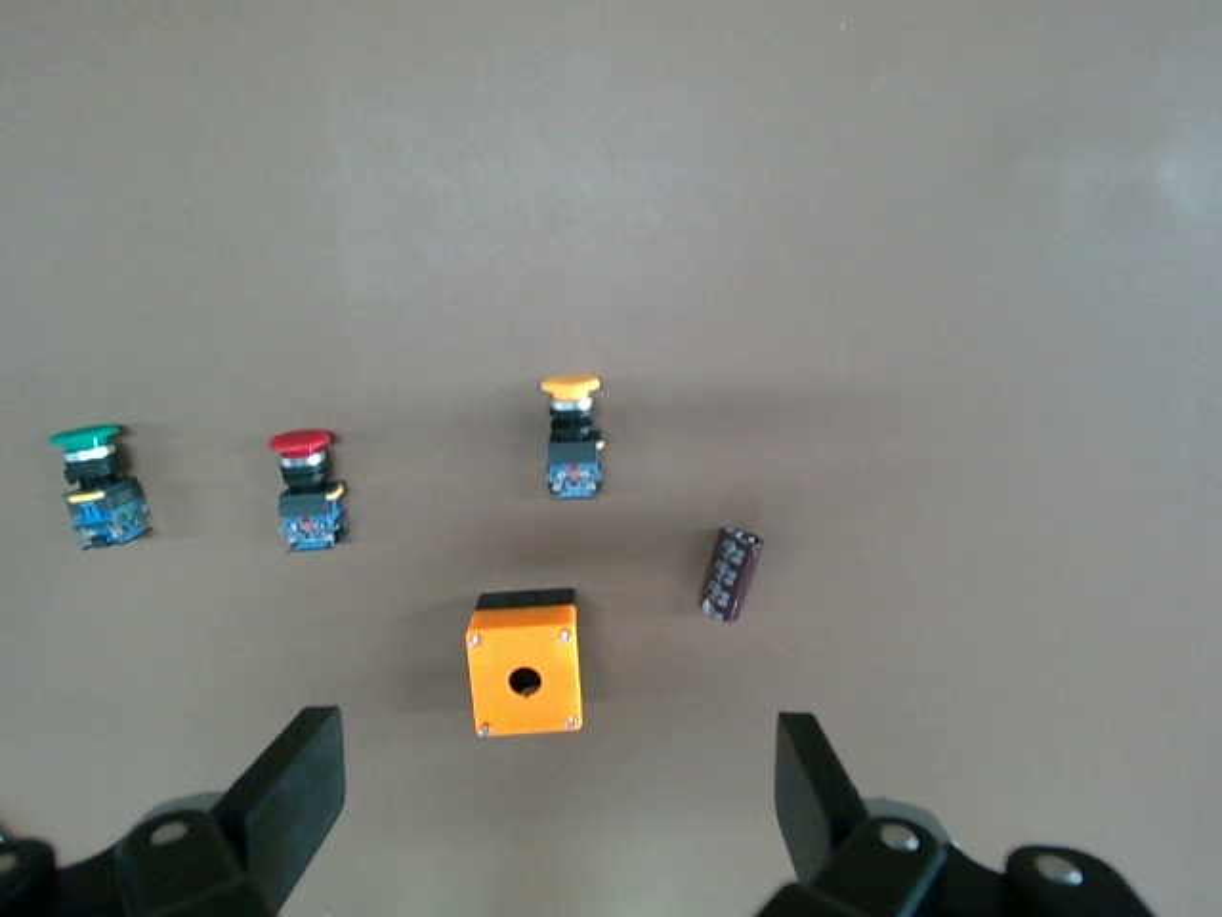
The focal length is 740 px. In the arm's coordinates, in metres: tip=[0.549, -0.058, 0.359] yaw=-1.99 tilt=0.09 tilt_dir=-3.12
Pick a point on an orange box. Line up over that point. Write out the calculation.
Orange box: pixel (524, 663)
Going straight down, the gripper lands at: (574, 451)
Gap right in the picture ≈ -0.036 m
Gap up in the picture ≈ -0.135 m
Picture right, in the arm's axes = (cos(yaw), sin(yaw)) = (cos(-1.99), sin(-1.99)) = (-0.407, -0.913)
Picture up, in the arm's axes = (-sin(yaw), cos(yaw)) = (0.913, -0.407)
Move = gap right · picture right + gap up · picture up = -0.036 · (-0.407, -0.913) + (-0.135) · (0.913, -0.407) = (-0.109, 0.088) m
New position = tip + move = (0.549, -0.058) + (-0.109, 0.088) = (0.440, 0.030) m
Length of the move = √((-0.109)² + 0.088²) = 0.140 m
Lined up before the move (within 0.02 m)? 0.140 ≥ 0.02, so no
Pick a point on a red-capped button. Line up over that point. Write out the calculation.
Red-capped button: pixel (294, 444)
Going straight down, the gripper lands at: (574, 451)
Gap right in the picture ≈ -0.181 m
Gap up in the picture ≈ 0.010 m
Picture right, in the arm's axes = (cos(yaw), sin(yaw)) = (cos(-1.99), sin(-1.99)) = (-0.407, -0.913)
Picture up, in the arm's axes = (-sin(yaw), cos(yaw)) = (0.913, -0.407)
Move = gap right · picture right + gap up · picture up = -0.181 · (-0.407, -0.913) + 0.010 · (0.913, -0.407) = (0.083, 0.161) m
New position = tip + move = (0.549, -0.058) + (0.083, 0.161) = (0.632, 0.103) m
Length of the move = √(0.083² + 0.161²) = 0.181 m
Lined up before the move (within 0.02 m)? 0.181 ≥ 0.02, so no
